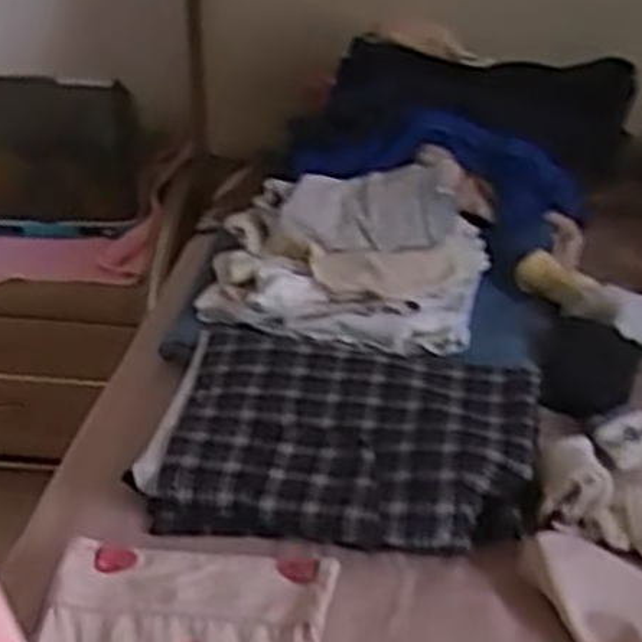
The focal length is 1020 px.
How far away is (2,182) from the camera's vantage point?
1646mm

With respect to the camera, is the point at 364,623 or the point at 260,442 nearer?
the point at 364,623

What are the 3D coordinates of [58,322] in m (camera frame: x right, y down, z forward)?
(-0.362, 0.005, 1.424)

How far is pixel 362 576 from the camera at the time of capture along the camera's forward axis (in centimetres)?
72.5

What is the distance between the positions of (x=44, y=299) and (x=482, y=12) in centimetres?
75.2

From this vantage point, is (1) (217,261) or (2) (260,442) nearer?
(2) (260,442)

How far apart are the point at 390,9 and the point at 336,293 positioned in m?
0.846

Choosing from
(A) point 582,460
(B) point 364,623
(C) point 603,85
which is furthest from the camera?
(C) point 603,85

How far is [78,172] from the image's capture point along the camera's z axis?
5.106 ft

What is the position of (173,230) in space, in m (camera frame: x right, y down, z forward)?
(-0.226, -0.136, 1.603)

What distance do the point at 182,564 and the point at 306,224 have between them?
0.386 m

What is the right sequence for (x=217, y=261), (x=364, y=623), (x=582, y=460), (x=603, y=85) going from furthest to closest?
(x=603, y=85) > (x=217, y=261) > (x=582, y=460) > (x=364, y=623)

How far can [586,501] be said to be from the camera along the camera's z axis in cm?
74.0

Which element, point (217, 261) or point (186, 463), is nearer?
point (186, 463)

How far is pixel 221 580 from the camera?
2.306ft

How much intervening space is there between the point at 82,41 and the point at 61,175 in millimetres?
287

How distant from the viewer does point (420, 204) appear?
37.91 inches

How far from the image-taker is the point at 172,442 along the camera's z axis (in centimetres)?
79.2

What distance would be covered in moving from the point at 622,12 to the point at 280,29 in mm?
466

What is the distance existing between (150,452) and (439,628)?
0.260 meters

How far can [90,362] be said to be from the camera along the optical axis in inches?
56.51

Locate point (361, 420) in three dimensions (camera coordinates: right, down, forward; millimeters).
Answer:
(32, 80, 802)

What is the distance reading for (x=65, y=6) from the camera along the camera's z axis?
1.713 meters
